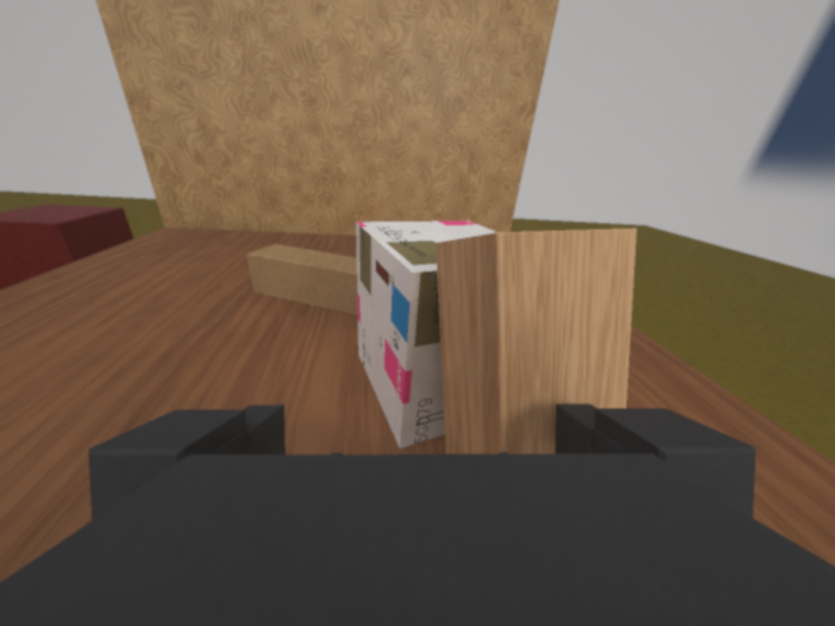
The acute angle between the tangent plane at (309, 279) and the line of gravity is 0 degrees.
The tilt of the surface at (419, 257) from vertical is 90 degrees.
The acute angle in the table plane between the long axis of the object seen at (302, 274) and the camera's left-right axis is 17 degrees.
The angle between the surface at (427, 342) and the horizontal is 90 degrees.
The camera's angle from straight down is 62 degrees.
